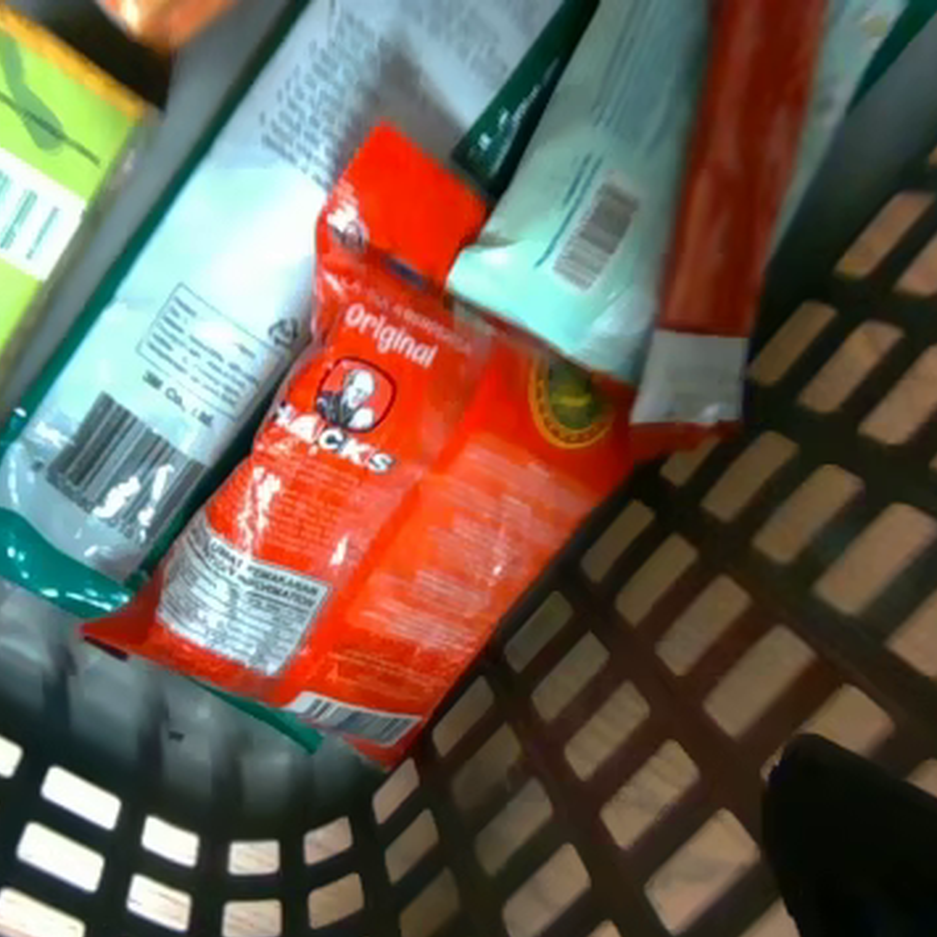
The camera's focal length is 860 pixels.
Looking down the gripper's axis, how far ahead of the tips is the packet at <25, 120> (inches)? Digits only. 4.5
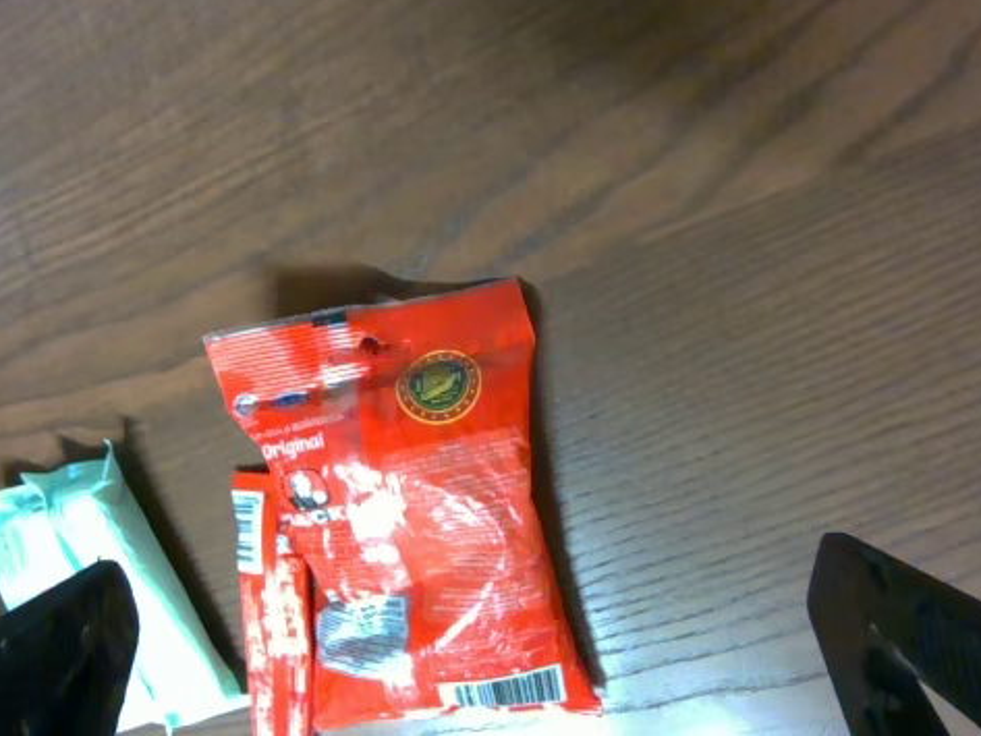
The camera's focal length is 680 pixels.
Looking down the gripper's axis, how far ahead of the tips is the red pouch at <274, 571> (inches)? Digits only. 5.4
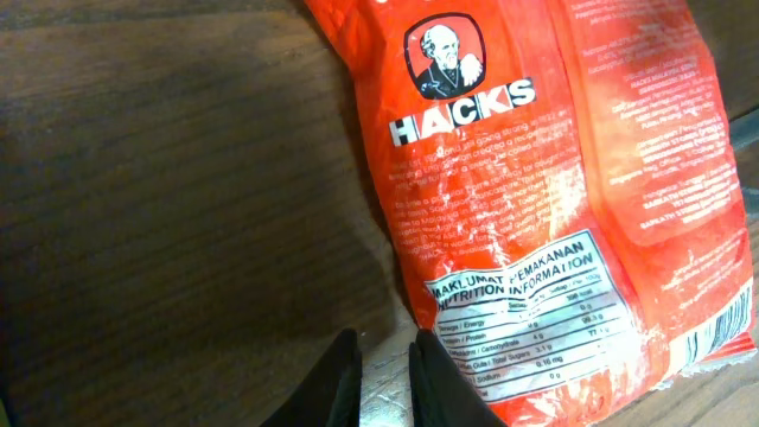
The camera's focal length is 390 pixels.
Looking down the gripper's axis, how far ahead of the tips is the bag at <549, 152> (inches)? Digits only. 0.7
